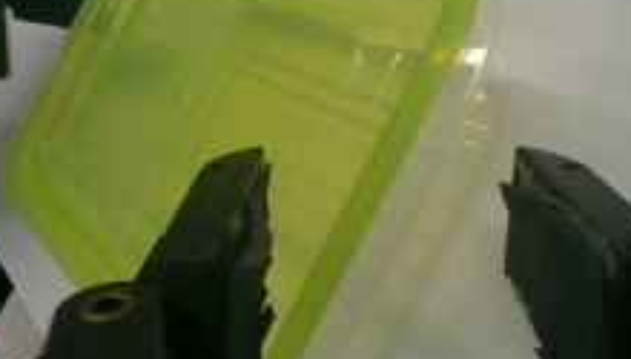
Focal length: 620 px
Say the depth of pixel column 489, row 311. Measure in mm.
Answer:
143 mm
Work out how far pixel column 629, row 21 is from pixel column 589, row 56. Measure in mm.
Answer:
12 mm
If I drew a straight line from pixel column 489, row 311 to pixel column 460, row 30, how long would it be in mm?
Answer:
66 mm
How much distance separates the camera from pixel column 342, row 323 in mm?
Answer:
168 mm
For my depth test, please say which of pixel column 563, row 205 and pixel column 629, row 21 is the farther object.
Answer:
pixel column 629, row 21
